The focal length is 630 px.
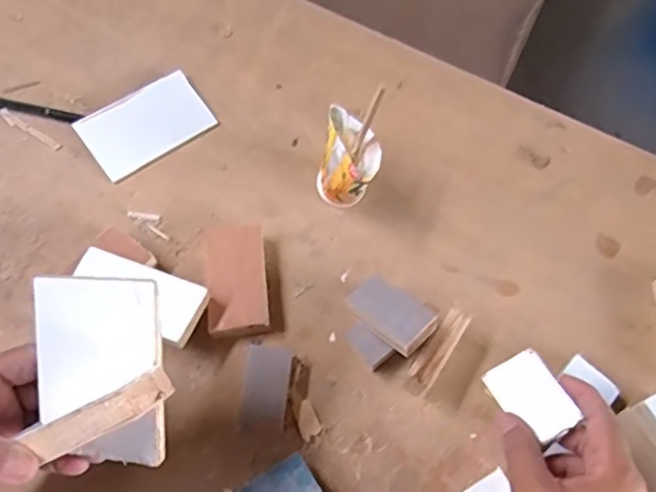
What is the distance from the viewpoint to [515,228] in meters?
0.513

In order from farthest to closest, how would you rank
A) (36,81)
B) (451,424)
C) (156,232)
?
1. (36,81)
2. (156,232)
3. (451,424)

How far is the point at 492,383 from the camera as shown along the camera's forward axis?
1.353 feet

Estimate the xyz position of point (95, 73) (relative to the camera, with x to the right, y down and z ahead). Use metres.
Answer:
(-0.205, -0.152, 0.554)

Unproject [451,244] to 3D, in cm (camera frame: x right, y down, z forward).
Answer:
(9.9, -0.1, 50.2)

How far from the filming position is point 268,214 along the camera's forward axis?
0.509m

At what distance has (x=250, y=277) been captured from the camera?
1.523 ft

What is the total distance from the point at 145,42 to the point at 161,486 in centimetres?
38.4

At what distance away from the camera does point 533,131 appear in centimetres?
55.2

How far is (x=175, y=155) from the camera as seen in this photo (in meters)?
0.526

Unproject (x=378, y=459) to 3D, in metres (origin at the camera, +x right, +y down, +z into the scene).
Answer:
(0.035, 0.147, 0.431)

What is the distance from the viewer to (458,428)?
44.1 cm

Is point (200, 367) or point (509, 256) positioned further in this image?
point (509, 256)

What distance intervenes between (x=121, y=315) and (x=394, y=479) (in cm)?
21.6

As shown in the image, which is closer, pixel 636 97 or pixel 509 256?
pixel 509 256

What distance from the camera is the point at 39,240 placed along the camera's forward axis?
1.610 ft

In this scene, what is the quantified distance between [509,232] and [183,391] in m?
0.283

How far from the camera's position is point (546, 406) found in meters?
0.389

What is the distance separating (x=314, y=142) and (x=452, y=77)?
147 millimetres

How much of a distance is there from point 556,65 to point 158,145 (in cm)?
62.8

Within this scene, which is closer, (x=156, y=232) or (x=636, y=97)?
(x=156, y=232)

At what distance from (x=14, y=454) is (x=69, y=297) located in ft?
0.274

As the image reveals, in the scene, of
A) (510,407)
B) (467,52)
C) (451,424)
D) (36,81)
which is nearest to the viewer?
(510,407)
